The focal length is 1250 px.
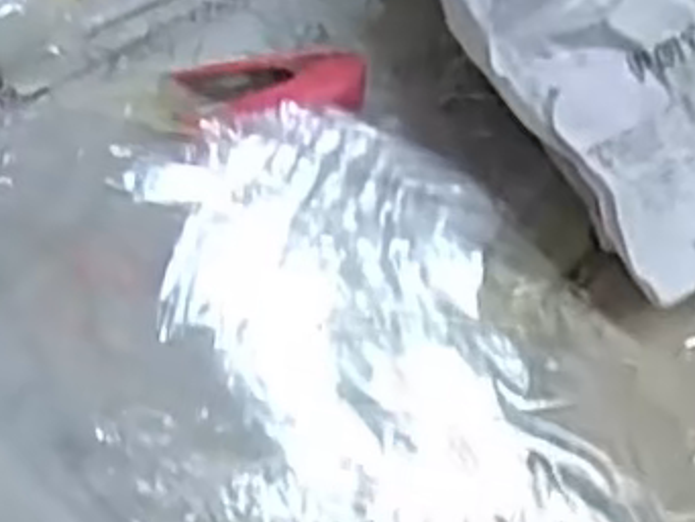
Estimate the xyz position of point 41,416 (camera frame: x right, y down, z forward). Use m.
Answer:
(-0.121, 0.063, 0.490)

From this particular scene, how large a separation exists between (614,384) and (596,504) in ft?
0.201

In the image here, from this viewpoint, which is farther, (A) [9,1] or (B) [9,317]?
(A) [9,1]

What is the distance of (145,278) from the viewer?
1.781 feet

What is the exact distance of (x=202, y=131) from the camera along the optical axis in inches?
23.18

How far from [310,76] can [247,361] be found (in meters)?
0.172

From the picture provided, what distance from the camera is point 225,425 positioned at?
1.622 feet

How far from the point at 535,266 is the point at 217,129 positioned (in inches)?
6.09

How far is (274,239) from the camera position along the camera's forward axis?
55.5cm

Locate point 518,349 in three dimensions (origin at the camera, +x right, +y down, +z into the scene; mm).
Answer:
(65, 35, 527)

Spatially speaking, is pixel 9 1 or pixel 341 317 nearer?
pixel 341 317

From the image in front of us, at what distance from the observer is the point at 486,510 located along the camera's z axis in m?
0.481

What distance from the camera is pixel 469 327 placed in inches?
20.75

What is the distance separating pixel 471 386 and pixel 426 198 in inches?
3.61

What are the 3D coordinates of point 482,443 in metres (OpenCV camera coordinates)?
(0.048, 0.068, 0.497)

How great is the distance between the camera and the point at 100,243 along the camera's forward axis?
1.810 ft

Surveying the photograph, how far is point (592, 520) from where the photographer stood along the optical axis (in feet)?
1.579

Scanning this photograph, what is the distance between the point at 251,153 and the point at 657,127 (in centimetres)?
17.8

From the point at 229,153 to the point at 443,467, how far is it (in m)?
0.180

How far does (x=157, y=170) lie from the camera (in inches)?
22.70
